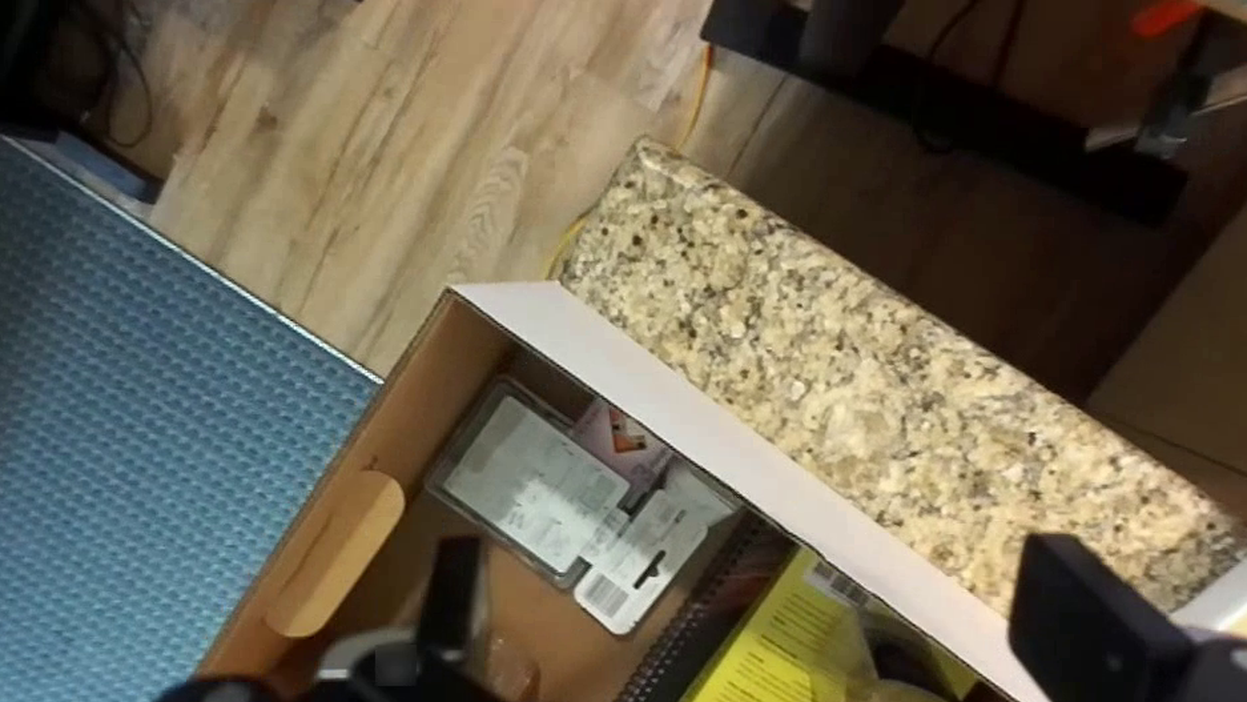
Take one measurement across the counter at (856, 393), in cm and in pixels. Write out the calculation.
Physical span ≈ 46.3 cm
Endpoints: (586, 218), (1181, 604)
Apparent span = √((1181 − 586)² + (604 − 218)²) = 709 px
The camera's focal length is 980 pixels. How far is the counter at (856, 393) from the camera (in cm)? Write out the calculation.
Depth = focal length × physical span ÷ apparent span = 980 × 46.3 ÷ 709 = 64.0 cm
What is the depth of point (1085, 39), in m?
1.32
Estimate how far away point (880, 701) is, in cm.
51.0
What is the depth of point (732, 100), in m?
1.41
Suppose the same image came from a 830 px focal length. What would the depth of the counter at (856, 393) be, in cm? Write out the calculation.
Depth = focal length × physical span ÷ apparent span = 830 × 46.3 ÷ 709 = 54.2 cm
